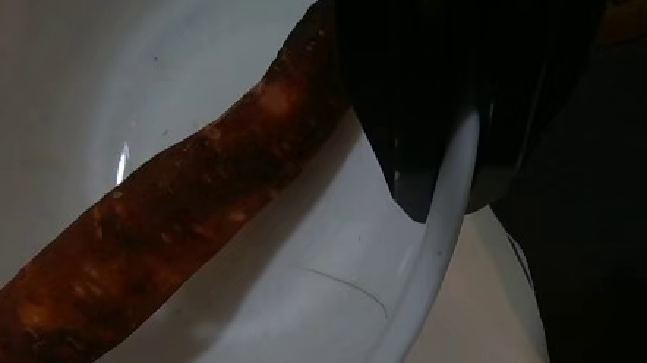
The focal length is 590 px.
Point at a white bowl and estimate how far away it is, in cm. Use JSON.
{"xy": [91, 40], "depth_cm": 15.9}
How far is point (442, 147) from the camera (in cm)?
7.8
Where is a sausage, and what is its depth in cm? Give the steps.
Pixel: (104, 275)
Edges: (135, 171), (211, 256)
Size in the image = √((211 − 135)² + (256 − 171)²) = 114 px
Real size ≈ 2.4 cm
Distance from the camera = focal length × real size ÷ size in the image = 590 × 2.4 ÷ 114 = 12.4 cm
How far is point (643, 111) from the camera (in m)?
0.589
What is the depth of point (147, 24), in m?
0.156
